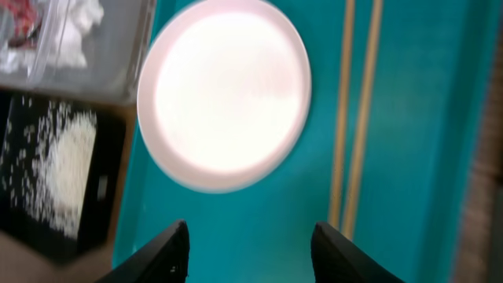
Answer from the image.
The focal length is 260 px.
Work out how much the end effector should move sideways and vertically to point at the thin wooden chopstick @ (x=365, y=98). Use a full sentence.
To aim the arm at the thin wooden chopstick @ (x=365, y=98), jog it 9.6 centimeters right and 1.5 centimeters up.
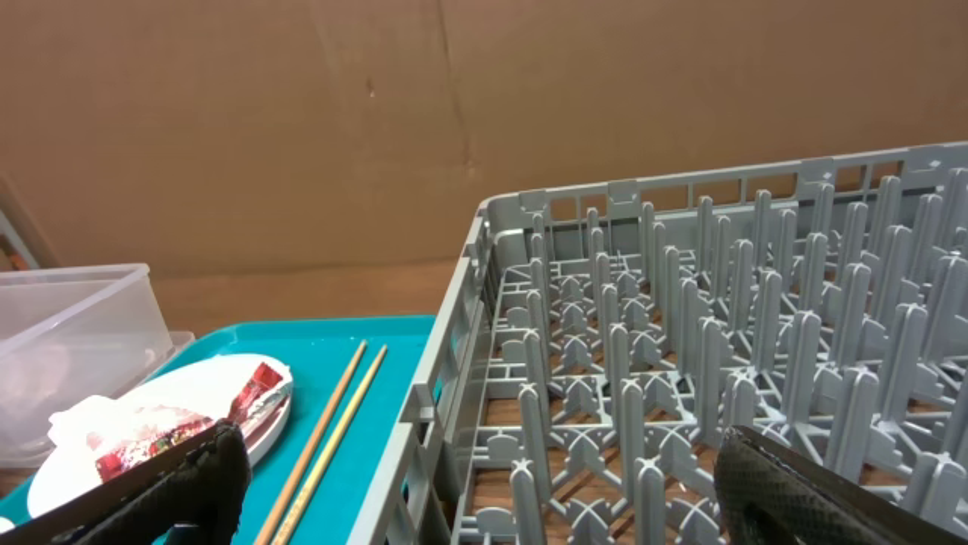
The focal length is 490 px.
Work out how much the end effector should move sideways and vertically to point at the thin wooden chopstick @ (x=304, y=460). Use a full sentence.
To aim the arm at the thin wooden chopstick @ (x=304, y=460), jog it 12.8 centimeters left and 20.0 centimeters down.
